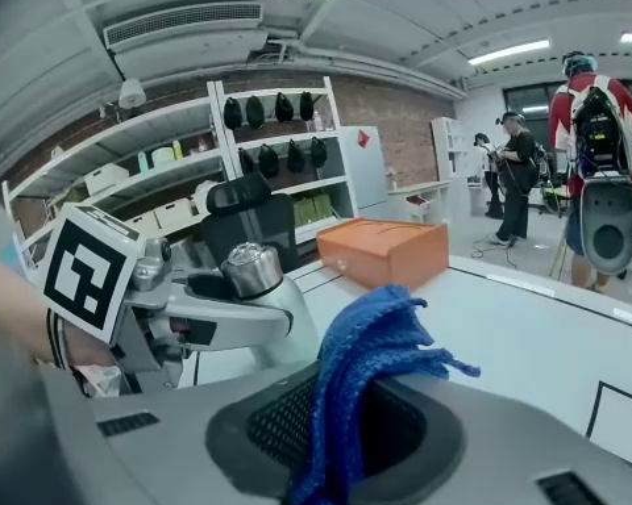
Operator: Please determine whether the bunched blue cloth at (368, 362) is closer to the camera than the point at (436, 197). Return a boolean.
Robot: True
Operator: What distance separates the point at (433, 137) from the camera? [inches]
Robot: That's 124.3 inches.
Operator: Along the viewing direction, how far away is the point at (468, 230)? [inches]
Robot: Estimated at 99.9 inches.
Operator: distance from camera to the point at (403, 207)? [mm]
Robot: About 2429 millimeters from the camera.
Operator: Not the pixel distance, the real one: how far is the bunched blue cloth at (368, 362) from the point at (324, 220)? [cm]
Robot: About 199.0 centimeters, straight-line.
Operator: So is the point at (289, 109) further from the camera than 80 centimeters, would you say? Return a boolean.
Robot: True
